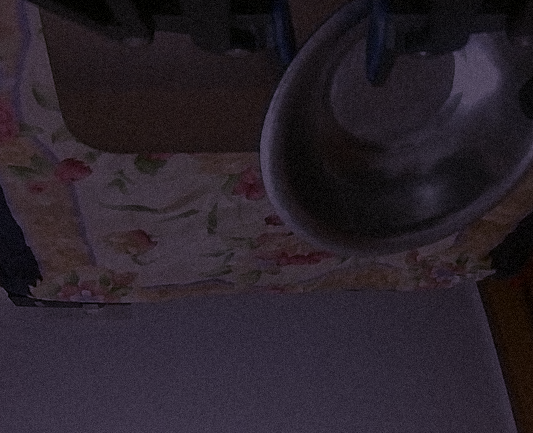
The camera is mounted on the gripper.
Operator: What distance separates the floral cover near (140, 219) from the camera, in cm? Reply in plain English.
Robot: Depth: 96.0 cm.
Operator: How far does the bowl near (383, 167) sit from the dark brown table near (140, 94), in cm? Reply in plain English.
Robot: Close to 19.2 cm.
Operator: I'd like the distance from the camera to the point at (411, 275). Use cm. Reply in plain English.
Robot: Approximately 136.7 cm.
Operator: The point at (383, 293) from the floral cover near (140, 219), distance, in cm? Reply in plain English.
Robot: Just about 151.5 cm.
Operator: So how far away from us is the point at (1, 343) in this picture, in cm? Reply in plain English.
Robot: It's roughly 177.9 cm from the lens.
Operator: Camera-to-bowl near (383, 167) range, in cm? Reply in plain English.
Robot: Around 19.1 cm.
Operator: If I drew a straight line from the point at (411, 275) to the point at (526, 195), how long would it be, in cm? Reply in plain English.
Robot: I'd say 47.6 cm.
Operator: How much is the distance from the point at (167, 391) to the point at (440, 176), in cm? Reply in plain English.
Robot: 186.5 cm
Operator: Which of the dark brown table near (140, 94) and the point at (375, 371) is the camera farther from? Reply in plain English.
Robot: Looks like the point at (375, 371).
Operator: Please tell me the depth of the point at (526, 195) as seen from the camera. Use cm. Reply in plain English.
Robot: Close to 98.8 cm.
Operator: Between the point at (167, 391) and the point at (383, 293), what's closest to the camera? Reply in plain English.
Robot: The point at (167, 391) is the nearer one.
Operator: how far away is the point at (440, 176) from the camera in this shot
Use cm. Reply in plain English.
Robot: I'd estimate 19.1 cm.
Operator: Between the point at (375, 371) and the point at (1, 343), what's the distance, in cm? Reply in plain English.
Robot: roughly 168.1 cm
